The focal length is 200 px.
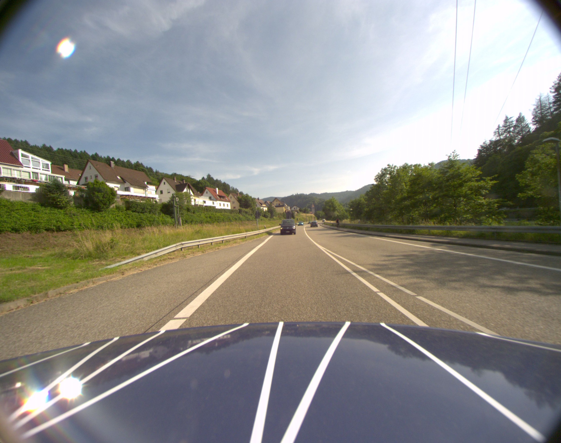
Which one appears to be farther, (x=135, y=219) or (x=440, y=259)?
(x=135, y=219)

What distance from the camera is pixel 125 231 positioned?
1164 inches

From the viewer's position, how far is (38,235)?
20518mm

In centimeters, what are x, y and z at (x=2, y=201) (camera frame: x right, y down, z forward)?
(-2994, -238, 2112)

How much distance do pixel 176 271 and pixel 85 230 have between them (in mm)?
27161

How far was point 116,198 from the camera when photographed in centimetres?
3429

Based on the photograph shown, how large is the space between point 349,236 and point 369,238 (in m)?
2.38

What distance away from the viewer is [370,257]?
29.6ft

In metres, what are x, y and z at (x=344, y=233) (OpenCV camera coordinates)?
(7.46, 1.16, 23.49)

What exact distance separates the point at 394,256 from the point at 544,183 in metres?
16.5

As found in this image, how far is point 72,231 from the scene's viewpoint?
23592 mm

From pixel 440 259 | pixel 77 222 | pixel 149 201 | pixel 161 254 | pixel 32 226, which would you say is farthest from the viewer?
pixel 149 201

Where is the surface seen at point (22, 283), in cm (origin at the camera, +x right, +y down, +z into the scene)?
(-665, 154, 505)

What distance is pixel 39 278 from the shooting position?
19.0 feet

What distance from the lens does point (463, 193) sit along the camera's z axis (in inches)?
681

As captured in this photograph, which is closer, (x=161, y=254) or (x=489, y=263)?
(x=489, y=263)

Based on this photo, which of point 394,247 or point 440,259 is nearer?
point 440,259

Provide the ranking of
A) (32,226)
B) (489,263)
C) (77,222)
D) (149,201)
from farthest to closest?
(149,201) → (77,222) → (32,226) → (489,263)

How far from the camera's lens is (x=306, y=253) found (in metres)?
10.4

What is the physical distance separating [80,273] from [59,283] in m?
1.18

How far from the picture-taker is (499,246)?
9516 millimetres

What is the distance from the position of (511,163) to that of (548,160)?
9364 cm

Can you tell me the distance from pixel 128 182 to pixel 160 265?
50.6 m
